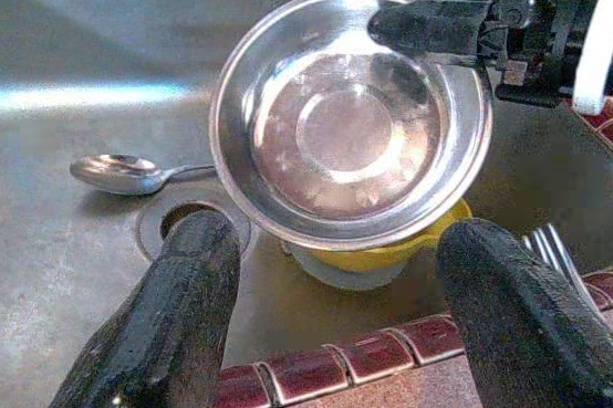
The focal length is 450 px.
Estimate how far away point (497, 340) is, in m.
0.08
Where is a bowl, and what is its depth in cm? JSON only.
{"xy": [347, 119], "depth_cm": 25.9}
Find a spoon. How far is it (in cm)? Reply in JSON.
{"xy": [126, 173], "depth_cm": 33.9}
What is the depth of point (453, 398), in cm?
12.0
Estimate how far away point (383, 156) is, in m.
0.25
